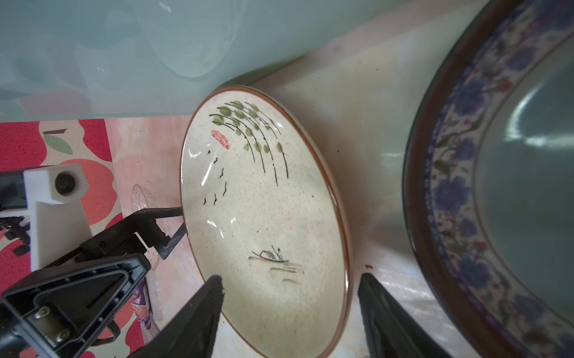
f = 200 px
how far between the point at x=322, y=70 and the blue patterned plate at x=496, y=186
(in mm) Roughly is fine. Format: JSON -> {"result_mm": 93}
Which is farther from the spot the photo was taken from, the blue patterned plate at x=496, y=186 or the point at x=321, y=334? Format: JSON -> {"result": "point at x=321, y=334"}
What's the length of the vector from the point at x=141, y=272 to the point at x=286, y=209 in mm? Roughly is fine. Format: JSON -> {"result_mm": 123}
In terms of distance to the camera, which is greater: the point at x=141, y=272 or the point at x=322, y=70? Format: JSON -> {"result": "point at x=141, y=272"}
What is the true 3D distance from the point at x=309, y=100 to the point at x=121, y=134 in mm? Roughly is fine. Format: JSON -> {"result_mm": 544}
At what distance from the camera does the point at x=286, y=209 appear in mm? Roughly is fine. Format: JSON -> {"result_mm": 143}
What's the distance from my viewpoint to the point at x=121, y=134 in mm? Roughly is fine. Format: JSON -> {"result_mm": 475}
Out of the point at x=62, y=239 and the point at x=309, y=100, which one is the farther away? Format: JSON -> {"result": "point at x=62, y=239"}
